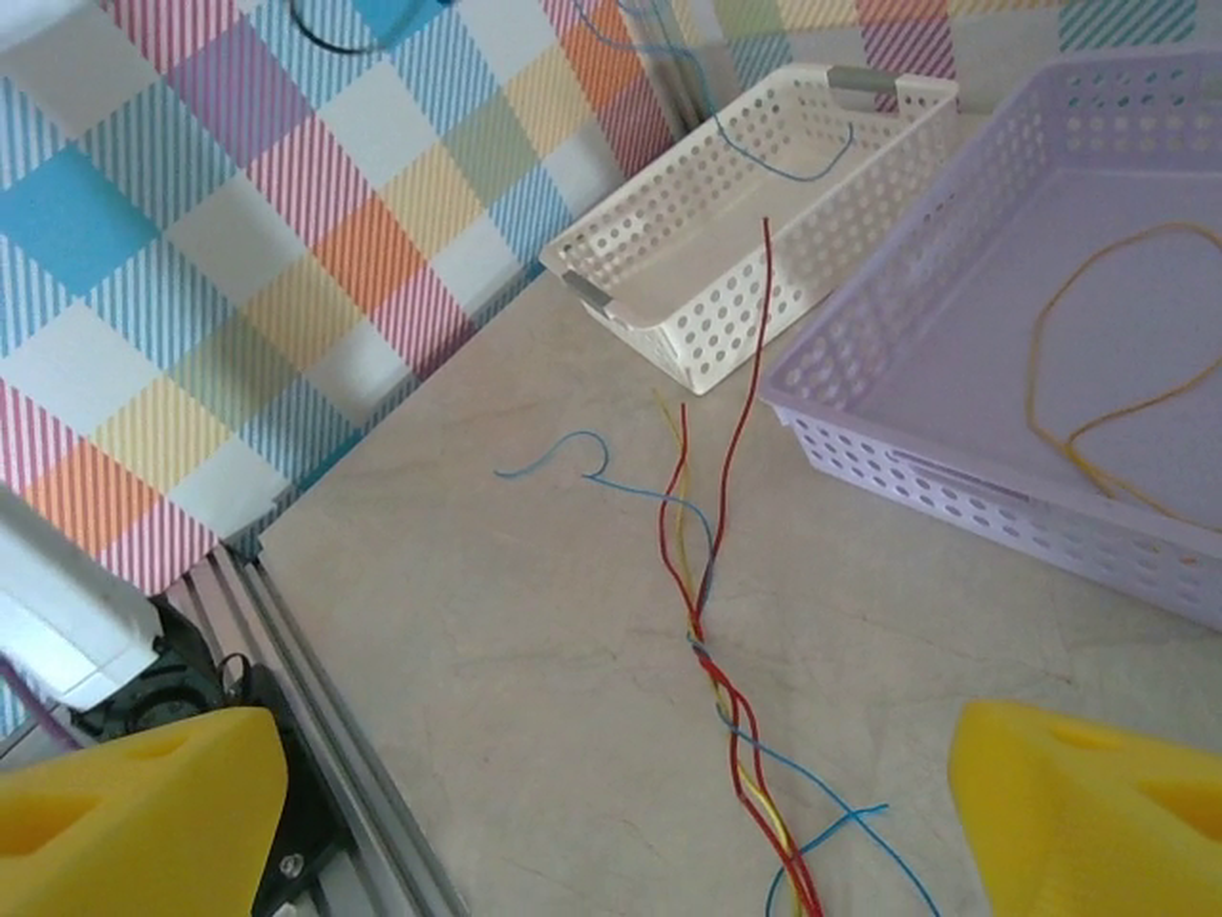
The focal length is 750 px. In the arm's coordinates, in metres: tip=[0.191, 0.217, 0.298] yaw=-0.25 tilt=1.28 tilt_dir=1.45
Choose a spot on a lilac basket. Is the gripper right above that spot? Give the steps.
Lilac basket: pixel (898, 390)
Going straight down, the gripper lands: below the picture
Gap right in the picture ≈ 0.083 m
Gap up in the picture ≈ 0.335 m
Picture right, in the arm's axes = (cos(yaw), sin(yaw)) = (cos(-0.25), sin(-0.25)) = (0.969, -0.247)
Picture up, in the arm's axes = (-sin(yaw), cos(yaw)) = (0.247, 0.969)
Move = gap right × picture right + gap up × picture up = 0.083 × (0.969, -0.247) + 0.335 × (0.247, 0.969) = (0.163, 0.304) m
Goal = tip + move = (0.191, 0.217) + (0.163, 0.304) = (0.354, 0.521) m
Distance to move = √(0.163² + 0.304²) = 0.345 m
Lined up (within 0.02 m)? 0.345 ≥ 0.02, so no
